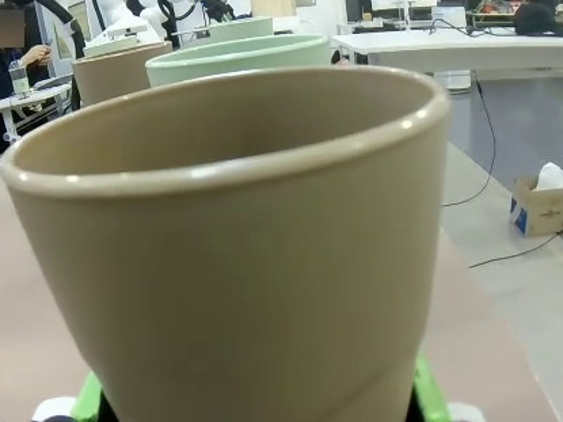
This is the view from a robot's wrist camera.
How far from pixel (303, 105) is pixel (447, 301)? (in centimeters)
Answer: About 21.0 centimeters.
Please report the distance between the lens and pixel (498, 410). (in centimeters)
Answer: About 20.0 centimeters.
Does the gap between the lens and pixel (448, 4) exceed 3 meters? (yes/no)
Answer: Yes.
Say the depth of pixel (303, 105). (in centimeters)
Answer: About 11.7 centimeters.
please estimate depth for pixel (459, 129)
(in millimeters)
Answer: About 3681 millimeters.
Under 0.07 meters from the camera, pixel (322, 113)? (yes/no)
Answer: No.
